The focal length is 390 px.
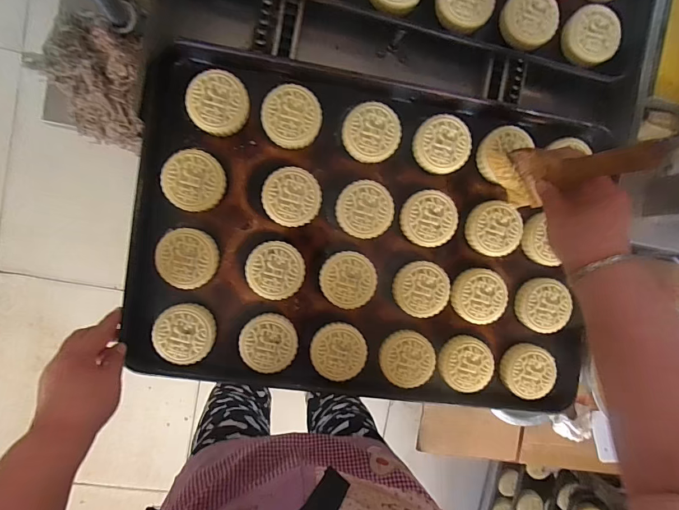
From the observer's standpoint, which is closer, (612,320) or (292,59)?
(612,320)

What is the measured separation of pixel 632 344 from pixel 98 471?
136.7cm

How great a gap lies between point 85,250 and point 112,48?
93.4 cm

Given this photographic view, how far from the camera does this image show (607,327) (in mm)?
346

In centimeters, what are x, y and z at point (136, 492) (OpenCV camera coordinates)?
(-60.1, 70.5, 114.7)

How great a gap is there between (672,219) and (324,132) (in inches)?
20.93

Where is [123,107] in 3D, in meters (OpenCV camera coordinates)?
(-0.256, -0.175, 0.469)

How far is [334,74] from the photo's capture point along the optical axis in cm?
48.8

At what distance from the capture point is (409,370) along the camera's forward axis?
501mm

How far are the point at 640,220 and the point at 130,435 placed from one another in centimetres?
135.6

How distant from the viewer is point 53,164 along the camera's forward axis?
1123mm

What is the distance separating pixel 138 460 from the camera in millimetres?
1155

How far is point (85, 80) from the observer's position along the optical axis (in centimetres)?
46.3

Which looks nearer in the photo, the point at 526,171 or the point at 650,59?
the point at 526,171

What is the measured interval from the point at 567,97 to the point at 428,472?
120.9cm

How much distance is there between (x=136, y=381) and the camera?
1.148 metres

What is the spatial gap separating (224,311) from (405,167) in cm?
30.4

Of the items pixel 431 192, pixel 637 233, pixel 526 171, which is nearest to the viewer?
pixel 526 171

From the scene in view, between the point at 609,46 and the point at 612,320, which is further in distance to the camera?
the point at 609,46

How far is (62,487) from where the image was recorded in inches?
13.63

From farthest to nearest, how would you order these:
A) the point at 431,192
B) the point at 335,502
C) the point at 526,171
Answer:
the point at 431,192 > the point at 526,171 > the point at 335,502

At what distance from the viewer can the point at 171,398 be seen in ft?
3.800

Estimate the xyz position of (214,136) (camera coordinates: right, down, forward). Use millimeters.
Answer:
(-154, -147, 488)
